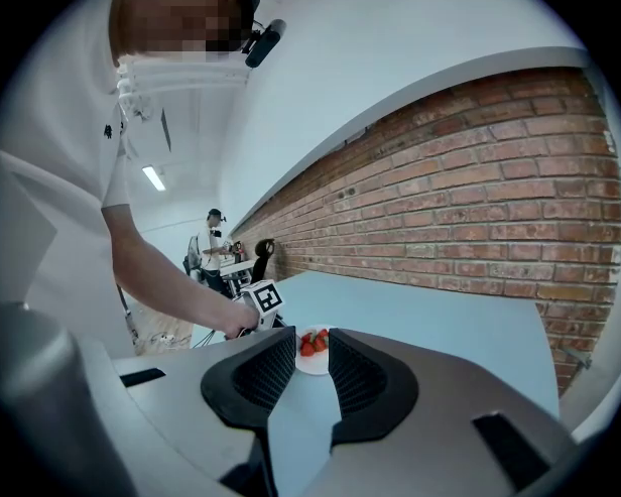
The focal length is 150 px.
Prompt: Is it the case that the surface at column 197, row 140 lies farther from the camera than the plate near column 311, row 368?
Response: yes

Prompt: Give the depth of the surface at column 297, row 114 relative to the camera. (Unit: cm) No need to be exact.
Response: around 65 cm

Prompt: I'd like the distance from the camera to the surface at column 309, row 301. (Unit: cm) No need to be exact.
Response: around 63 cm

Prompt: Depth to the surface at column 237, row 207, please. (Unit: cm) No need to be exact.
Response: around 207 cm

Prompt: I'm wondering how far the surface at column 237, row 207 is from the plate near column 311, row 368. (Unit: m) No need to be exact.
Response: around 2.26 m

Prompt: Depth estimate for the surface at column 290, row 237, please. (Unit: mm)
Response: around 1261 mm

